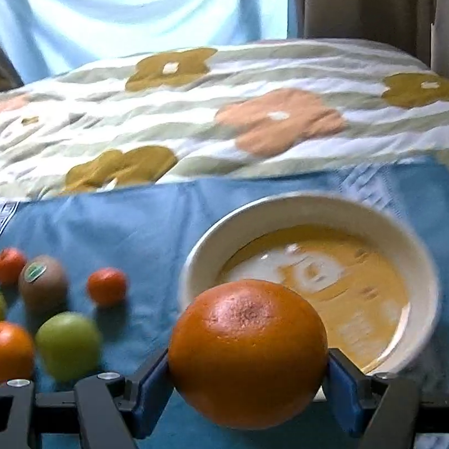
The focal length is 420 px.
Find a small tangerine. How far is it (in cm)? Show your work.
Position in the image: (107, 285)
Endpoints: (98, 269), (117, 306)
Apparent size = sqrt((117 - 98)**2 + (306 - 269)**2) = 42 px
Physical size ~ 3.6 cm
Depth = focal length * physical size / apparent size = 420 * 3.6 / 42 = 36.0 cm
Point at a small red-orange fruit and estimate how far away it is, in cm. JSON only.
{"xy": [10, 265], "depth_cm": 37.8}
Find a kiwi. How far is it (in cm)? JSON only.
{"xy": [43, 284], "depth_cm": 34.2}
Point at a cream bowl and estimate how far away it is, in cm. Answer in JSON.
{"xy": [417, 256], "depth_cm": 32.4}
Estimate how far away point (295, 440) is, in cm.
26.4
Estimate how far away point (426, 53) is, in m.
1.28
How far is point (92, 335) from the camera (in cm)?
30.0
